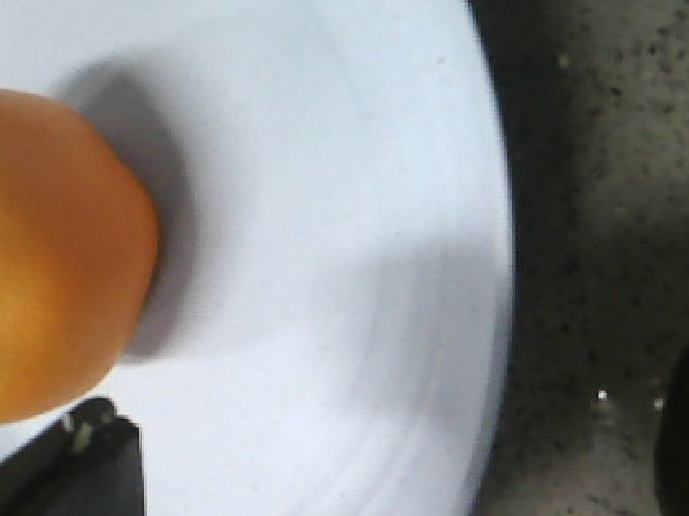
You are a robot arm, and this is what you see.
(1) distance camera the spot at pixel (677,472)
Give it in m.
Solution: 0.107 metres
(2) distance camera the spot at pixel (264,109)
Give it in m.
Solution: 0.187 metres
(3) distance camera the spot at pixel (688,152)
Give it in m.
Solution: 0.141 metres
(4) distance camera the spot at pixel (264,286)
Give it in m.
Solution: 0.192 metres
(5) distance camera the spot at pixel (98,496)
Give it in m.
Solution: 0.104 metres
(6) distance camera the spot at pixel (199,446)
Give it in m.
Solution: 0.207 metres
